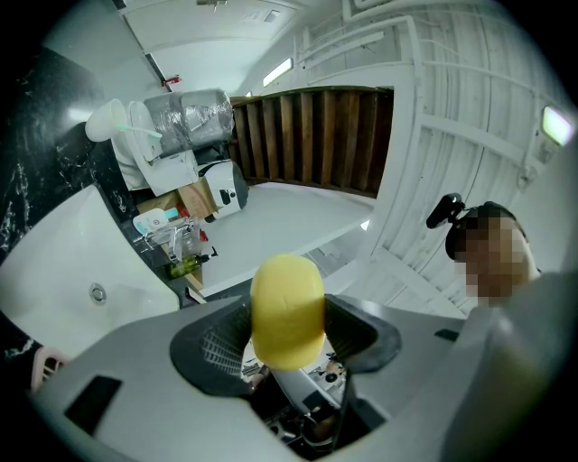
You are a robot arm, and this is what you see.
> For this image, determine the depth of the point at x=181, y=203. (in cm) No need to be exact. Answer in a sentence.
The point at x=181, y=203 lies at roughly 88 centimeters from the camera.
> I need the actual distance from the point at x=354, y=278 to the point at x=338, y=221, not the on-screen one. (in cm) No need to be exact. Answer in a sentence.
The point at x=338, y=221 lies at a distance from the point at x=354, y=278 of about 100 centimeters.
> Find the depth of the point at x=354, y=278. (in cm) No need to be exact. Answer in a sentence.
Measured from the camera, the point at x=354, y=278 is 182 centimeters away.
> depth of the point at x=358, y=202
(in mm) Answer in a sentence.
The camera is separated from the point at x=358, y=202 by 1747 millimeters.
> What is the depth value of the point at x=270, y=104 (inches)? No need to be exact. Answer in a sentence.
The point at x=270, y=104 is at a depth of 57 inches.
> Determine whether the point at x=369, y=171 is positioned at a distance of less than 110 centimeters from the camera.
no
